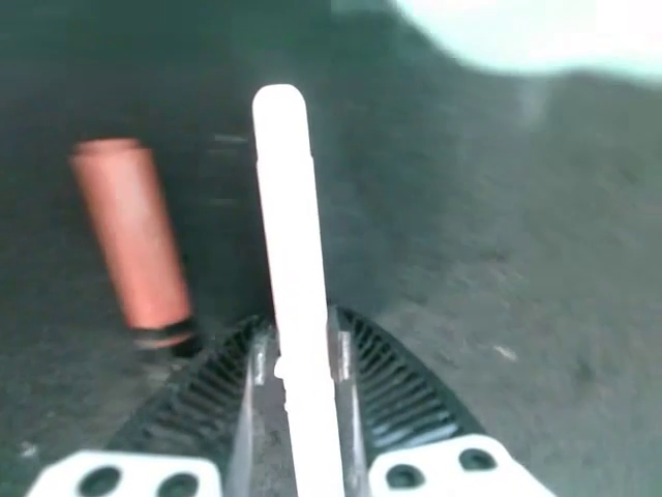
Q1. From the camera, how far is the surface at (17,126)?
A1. 11.0 centimeters

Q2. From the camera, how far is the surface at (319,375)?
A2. 12.7 centimeters

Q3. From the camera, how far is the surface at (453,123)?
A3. 12.5 centimeters

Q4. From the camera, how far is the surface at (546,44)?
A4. 12.3 centimeters

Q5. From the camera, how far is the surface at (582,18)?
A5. 12.3 centimeters

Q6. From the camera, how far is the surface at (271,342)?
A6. 12.2 centimeters

